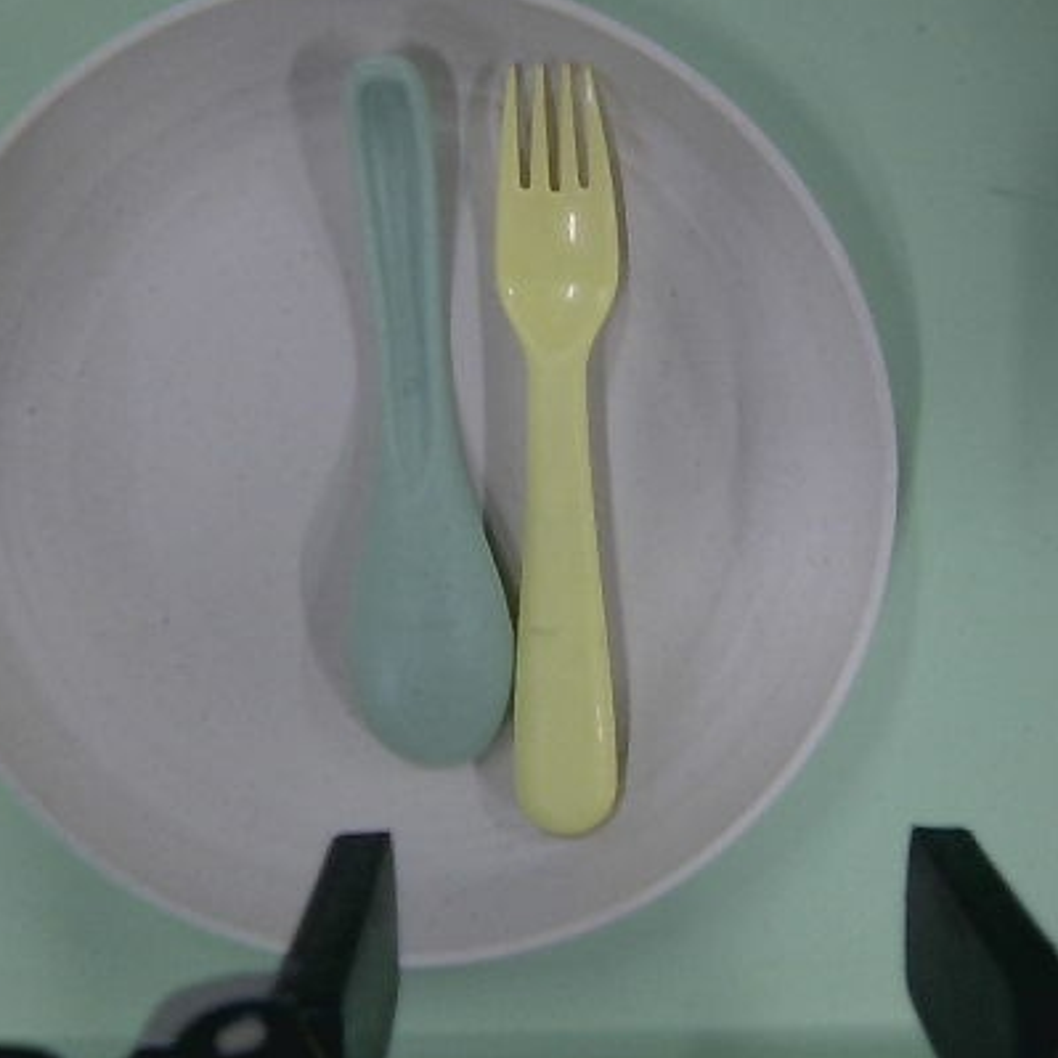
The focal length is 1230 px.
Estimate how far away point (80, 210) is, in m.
0.250
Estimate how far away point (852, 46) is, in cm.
26.0
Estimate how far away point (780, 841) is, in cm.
28.6
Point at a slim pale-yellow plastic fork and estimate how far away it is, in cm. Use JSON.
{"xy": [560, 239], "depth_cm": 25.4}
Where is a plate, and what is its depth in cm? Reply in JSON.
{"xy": [131, 393], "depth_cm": 26.2}
